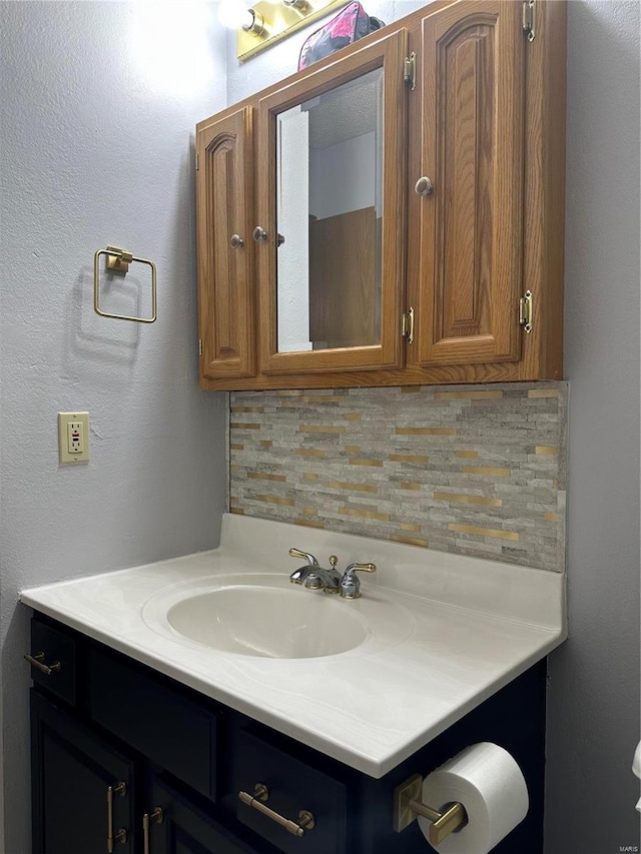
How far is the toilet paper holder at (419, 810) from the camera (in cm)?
79.7
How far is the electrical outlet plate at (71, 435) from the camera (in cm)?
140.8
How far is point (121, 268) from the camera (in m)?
1.453
